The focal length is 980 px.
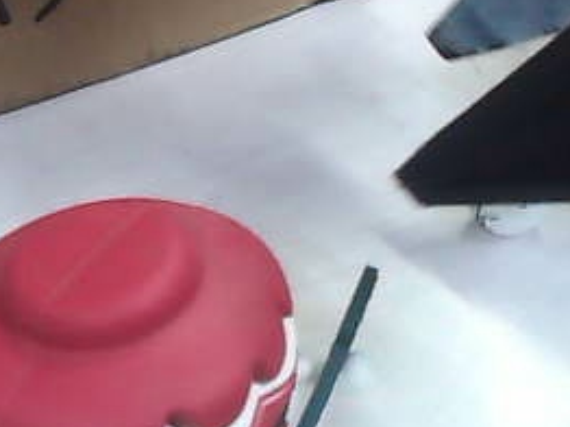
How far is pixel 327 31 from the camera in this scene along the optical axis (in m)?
0.365

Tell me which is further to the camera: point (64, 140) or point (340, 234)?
point (64, 140)

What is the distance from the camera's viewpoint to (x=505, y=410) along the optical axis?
9.22 inches

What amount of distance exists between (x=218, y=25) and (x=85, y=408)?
0.221 metres

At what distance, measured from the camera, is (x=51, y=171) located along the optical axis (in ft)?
1.041

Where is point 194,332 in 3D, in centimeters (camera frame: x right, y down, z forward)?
(-1.5, 2.0, 17.2)

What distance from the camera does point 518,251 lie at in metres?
0.273

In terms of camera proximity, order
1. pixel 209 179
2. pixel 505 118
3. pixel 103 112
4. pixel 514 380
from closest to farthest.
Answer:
pixel 505 118, pixel 514 380, pixel 209 179, pixel 103 112

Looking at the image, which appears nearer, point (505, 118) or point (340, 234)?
point (505, 118)

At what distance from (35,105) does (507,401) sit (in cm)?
19.5

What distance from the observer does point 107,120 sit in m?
0.335

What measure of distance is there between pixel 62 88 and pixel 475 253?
15.8cm

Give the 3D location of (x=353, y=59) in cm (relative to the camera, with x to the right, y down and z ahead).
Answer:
(2.4, -5.5, 35.0)

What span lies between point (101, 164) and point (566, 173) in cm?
16.9

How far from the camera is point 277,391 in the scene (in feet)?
0.596

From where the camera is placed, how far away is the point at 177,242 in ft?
0.588

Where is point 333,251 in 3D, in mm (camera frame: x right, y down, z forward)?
(14, 11, 280)

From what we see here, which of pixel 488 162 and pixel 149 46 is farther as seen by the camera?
pixel 149 46

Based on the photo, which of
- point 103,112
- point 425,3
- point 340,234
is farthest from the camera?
point 425,3

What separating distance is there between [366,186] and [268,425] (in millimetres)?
128

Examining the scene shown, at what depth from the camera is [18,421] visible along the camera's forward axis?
16.8 centimetres

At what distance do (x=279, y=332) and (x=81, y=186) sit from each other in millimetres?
147

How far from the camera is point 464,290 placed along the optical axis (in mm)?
264
